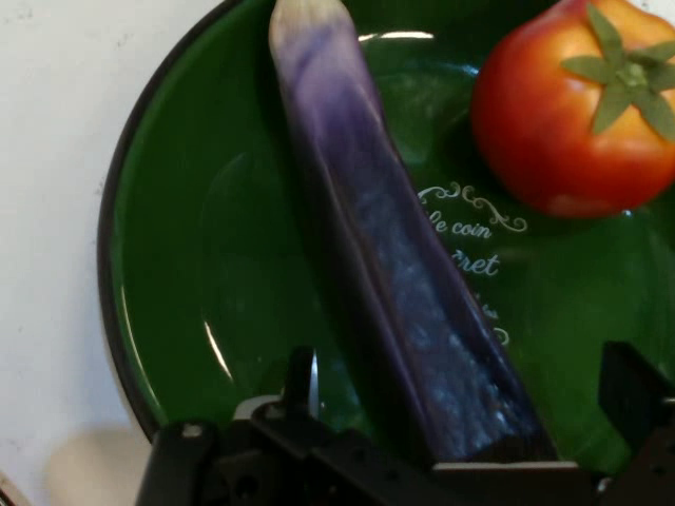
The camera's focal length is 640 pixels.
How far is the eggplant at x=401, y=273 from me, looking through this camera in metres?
about 0.196 meters

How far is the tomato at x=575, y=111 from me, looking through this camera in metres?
about 0.195 meters

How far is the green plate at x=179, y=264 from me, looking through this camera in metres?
about 0.210 meters

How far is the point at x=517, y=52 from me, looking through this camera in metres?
about 0.208 meters

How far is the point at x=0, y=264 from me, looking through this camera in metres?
about 0.217 meters

